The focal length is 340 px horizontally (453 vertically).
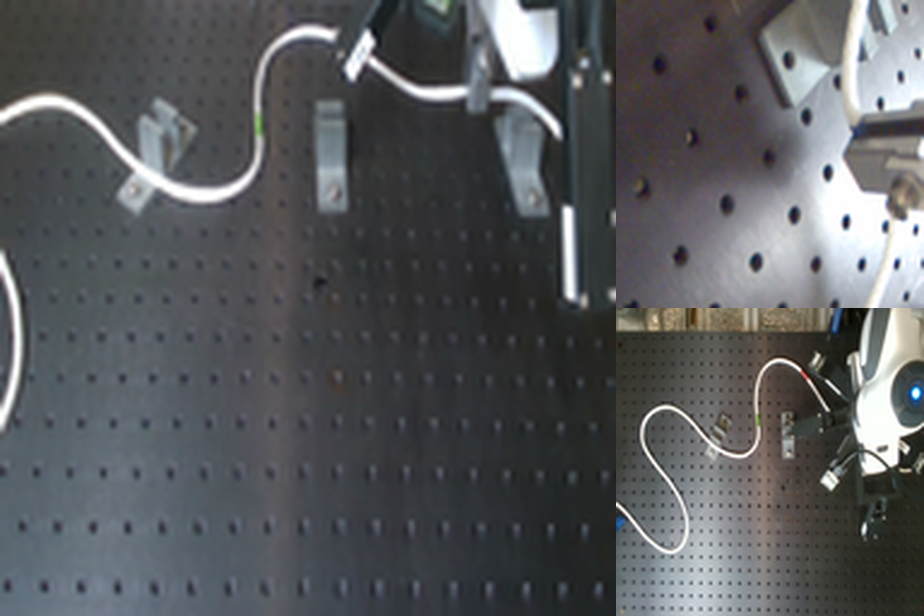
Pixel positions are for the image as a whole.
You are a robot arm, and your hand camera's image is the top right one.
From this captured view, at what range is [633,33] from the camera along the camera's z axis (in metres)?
0.110

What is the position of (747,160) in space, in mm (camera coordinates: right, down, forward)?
(-9, 2, 137)

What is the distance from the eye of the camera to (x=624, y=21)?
4.24 inches

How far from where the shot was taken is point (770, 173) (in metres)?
0.144

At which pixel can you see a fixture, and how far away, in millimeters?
(812, 30), 149 millimeters

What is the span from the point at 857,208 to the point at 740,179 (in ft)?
0.231

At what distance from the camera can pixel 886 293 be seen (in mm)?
191

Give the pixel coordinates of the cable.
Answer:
[860,8]

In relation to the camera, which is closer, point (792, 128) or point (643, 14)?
point (643, 14)

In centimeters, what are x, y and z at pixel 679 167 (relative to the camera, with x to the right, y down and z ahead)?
(-3.3, 0.4, 12.2)

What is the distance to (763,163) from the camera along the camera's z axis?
142 millimetres

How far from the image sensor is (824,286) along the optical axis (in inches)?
6.45

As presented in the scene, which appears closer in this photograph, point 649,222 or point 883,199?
point 649,222

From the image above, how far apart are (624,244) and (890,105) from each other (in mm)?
148

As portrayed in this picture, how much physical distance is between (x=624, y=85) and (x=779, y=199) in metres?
0.073

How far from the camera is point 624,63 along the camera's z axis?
109 millimetres

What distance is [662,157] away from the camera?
0.118 metres

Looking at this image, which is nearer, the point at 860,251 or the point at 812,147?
the point at 812,147

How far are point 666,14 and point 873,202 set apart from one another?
0.422 feet
